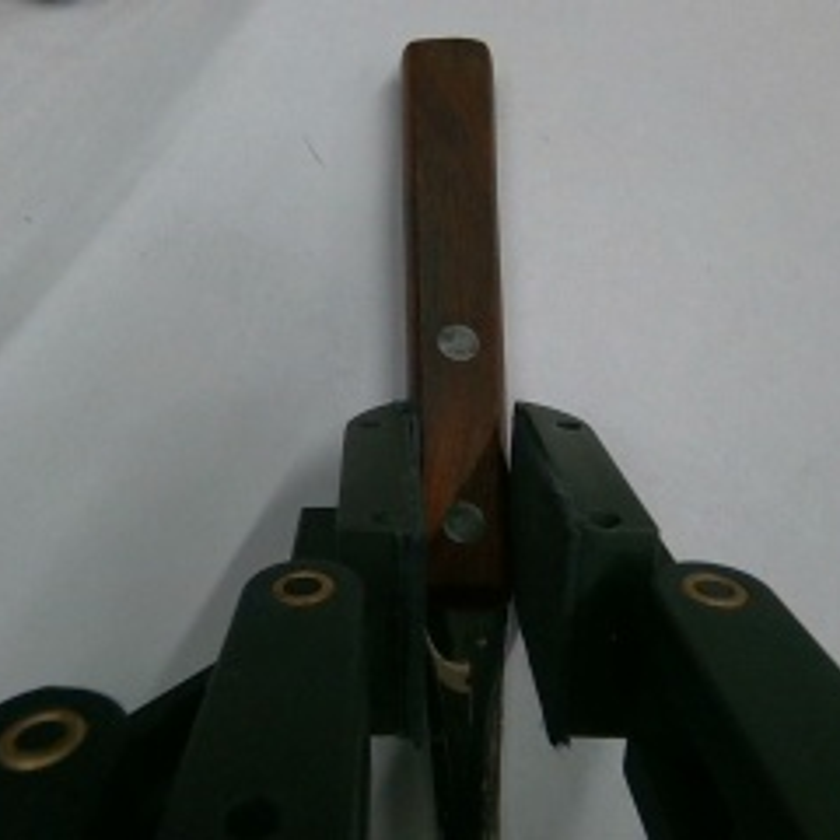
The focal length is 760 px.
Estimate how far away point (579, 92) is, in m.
0.14
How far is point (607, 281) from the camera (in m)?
0.13
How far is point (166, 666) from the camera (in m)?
0.10
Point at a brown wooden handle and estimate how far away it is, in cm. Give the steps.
Position in the image: (453, 320)
Edge pixels: (412, 323), (500, 320)
Apparent size = √((500 - 412)² + (323 - 320)²) = 88 px
Real size ≈ 1.1 cm
Depth = focal length × real size / apparent size = 760 × 1.1 / 88 = 9.5 cm
